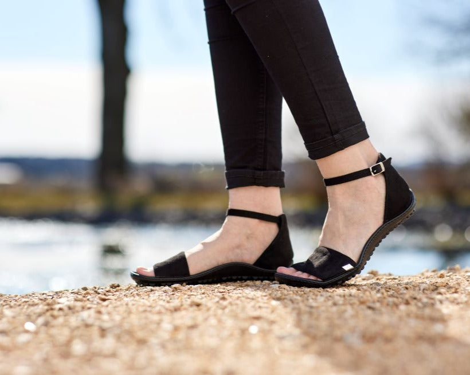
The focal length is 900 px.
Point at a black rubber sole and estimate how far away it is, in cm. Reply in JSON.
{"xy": [211, 276], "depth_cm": 147.1}
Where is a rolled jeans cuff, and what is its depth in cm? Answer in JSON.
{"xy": [337, 141], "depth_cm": 132.4}
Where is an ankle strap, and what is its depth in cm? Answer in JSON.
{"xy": [361, 172], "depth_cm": 135.6}
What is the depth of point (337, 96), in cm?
132.4
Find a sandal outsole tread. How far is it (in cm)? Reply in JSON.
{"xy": [363, 258], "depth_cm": 135.9}
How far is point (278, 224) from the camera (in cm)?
149.0
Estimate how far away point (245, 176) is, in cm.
144.7
